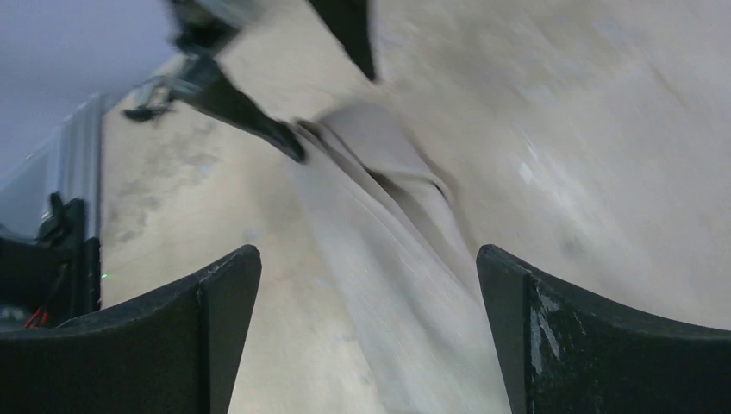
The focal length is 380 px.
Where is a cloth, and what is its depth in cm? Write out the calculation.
Pixel: (374, 197)
Edges: (341, 292), (464, 242)
Apparent span = √((464 − 341)² + (292 − 242)²) = 133 px
Real span ≈ 8.5 cm
Distance from the camera = focal length × real span ÷ apparent span = 380 × 8.5 ÷ 133 = 24.3 cm
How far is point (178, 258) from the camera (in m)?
0.33
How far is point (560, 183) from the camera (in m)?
0.21
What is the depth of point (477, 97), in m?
0.26
